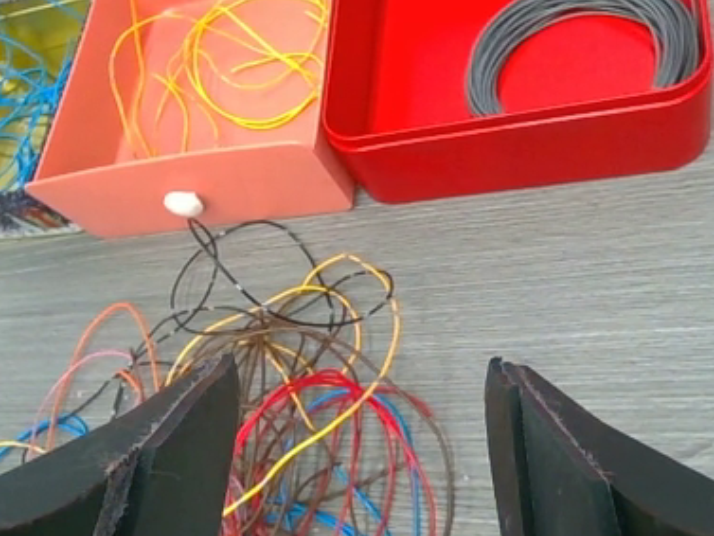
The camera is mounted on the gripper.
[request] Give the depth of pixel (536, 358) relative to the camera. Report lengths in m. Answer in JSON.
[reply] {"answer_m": 0.343}
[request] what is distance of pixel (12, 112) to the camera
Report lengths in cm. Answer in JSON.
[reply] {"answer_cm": 57.8}
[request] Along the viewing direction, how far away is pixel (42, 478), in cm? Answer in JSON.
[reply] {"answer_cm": 8.5}
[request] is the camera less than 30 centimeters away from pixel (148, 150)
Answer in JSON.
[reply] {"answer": false}
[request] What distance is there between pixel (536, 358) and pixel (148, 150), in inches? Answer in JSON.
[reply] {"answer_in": 11.9}
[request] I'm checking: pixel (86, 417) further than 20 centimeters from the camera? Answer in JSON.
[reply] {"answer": true}
